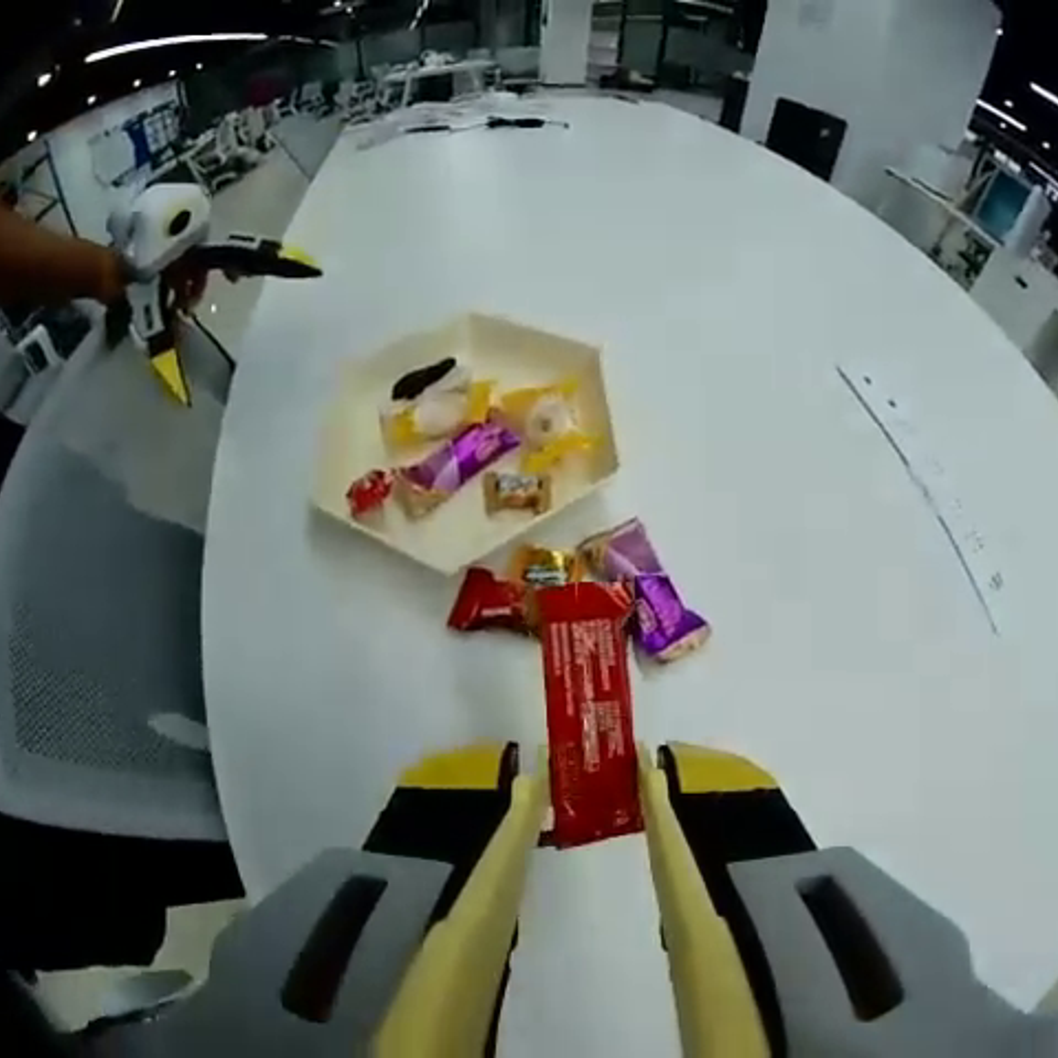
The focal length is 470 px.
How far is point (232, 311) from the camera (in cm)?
171.1
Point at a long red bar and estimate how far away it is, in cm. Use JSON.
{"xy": [580, 704], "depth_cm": 13.2}
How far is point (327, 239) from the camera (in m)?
0.471
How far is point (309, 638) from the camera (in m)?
0.240
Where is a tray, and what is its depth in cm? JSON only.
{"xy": [353, 472], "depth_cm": 28.6}
